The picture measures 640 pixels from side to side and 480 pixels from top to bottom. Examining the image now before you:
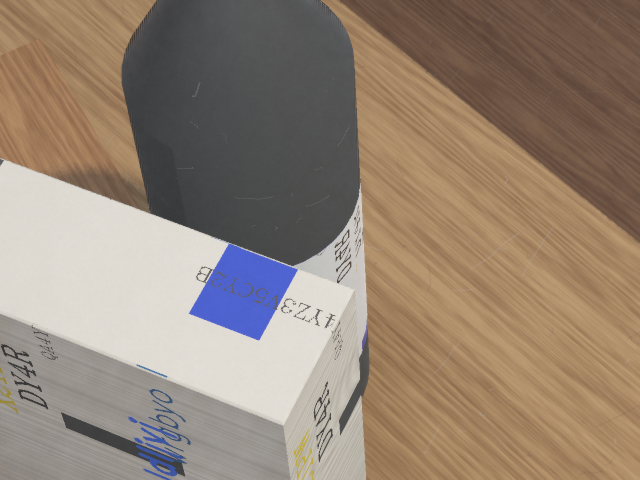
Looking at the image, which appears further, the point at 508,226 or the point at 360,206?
the point at 508,226

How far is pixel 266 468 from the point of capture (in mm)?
592

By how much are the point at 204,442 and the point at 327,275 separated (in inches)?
7.16

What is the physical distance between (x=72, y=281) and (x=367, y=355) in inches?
12.05

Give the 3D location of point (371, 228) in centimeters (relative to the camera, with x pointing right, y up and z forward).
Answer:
(2.6, 0.6, 94.2)

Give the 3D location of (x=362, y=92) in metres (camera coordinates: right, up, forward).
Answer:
(0.022, 0.078, 0.989)

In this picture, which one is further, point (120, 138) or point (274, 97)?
point (120, 138)

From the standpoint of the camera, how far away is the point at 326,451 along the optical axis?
24.54 inches

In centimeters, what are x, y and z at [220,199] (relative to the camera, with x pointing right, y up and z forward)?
(-3.7, 1.5, 70.2)

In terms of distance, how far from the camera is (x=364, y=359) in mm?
868

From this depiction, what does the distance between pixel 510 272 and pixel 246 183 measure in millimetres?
264

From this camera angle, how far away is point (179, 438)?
604 millimetres

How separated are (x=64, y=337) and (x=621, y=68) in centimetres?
131.1

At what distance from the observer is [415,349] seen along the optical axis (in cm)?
90.3

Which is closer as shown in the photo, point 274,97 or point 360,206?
point 274,97

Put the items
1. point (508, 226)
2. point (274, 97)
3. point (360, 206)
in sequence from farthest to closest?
point (508, 226) → point (360, 206) → point (274, 97)

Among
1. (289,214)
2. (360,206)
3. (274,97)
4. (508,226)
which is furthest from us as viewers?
(508,226)

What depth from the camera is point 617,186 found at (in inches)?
68.74

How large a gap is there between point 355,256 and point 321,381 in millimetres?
204

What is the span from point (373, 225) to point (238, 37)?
29.8 cm

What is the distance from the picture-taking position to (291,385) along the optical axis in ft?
1.86

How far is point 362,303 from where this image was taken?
0.83 meters

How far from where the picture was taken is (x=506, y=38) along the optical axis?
1848mm
